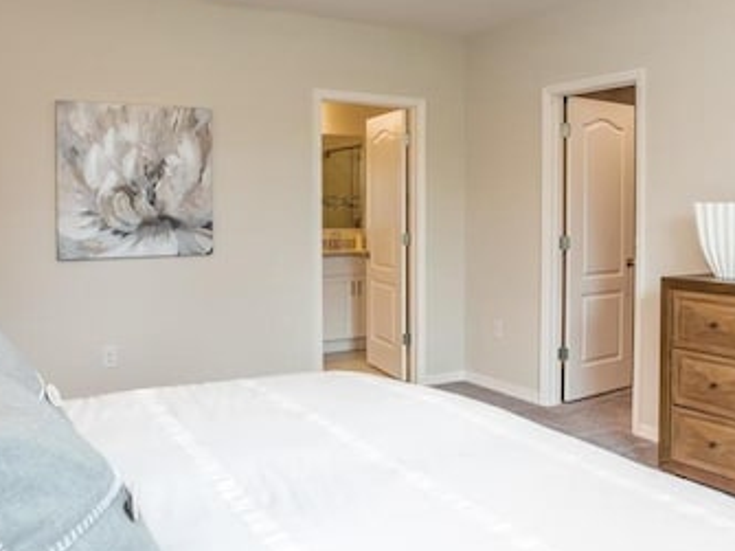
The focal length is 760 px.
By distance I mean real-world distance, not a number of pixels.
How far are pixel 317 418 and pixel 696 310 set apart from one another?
211cm

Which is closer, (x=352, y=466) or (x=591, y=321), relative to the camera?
(x=352, y=466)

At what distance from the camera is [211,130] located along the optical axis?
186 inches

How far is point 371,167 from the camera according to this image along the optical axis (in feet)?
20.0

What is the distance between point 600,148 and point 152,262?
3.00 metres

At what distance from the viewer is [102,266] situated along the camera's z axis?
4.53 m

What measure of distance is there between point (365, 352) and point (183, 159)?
281 cm

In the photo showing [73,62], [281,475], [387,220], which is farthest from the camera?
[387,220]

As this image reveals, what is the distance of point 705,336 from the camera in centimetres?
330

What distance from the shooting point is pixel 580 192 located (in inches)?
195

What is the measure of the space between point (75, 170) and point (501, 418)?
3.29m

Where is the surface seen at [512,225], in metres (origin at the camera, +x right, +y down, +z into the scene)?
(1.01, -0.35, 5.18)

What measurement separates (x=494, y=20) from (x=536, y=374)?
7.85ft

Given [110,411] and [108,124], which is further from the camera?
[108,124]

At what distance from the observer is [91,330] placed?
4.52m

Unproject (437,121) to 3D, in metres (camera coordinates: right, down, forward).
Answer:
(0.52, -1.13, 5.51)

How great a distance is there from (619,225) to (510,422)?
3.64 m

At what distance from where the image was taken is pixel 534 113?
4.93 meters

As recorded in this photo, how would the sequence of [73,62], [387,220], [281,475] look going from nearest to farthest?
[281,475] < [73,62] < [387,220]

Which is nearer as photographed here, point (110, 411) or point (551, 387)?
point (110, 411)

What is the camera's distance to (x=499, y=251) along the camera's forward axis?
209 inches

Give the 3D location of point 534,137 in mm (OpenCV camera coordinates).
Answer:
(1113, -919, 4950)

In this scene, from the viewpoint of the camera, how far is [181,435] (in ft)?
6.20
